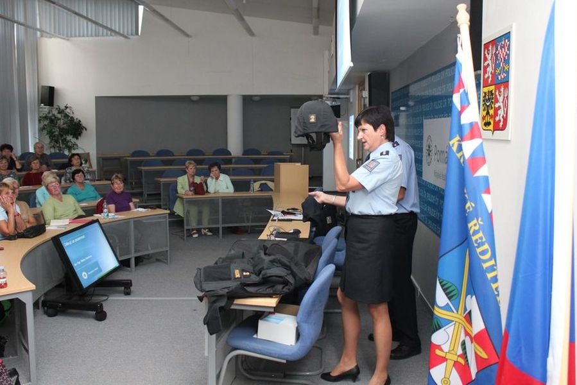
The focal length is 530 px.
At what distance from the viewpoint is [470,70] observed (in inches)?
79.4

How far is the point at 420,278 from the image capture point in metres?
5.29

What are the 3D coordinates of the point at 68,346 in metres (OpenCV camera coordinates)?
(-1.71, 1.19, 4.11)

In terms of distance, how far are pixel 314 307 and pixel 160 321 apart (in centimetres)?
217

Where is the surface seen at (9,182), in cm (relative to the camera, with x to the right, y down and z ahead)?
(-266, -9, 504)

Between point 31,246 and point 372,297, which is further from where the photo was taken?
point 31,246

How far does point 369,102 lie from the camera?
22.4 feet

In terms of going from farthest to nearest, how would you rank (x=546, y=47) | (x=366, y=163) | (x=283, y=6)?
1. (x=283, y=6)
2. (x=366, y=163)
3. (x=546, y=47)

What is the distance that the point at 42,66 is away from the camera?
1346cm

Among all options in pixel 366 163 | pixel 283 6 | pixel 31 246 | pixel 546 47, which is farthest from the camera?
pixel 283 6

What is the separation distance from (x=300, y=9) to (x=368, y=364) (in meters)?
9.80

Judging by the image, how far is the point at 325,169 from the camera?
37.9 ft

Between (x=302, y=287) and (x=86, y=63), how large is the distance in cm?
1172

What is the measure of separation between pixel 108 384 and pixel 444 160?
9.77 ft

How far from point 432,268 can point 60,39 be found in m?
12.0

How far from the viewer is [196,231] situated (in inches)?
340

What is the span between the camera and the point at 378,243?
298 centimetres

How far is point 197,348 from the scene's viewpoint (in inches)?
159

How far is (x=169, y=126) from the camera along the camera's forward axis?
49.4 feet

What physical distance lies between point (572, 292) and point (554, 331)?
0.43 ft

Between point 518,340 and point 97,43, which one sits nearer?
point 518,340

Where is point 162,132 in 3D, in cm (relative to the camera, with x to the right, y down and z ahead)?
(-356, -170, 1498)

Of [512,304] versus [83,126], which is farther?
[83,126]
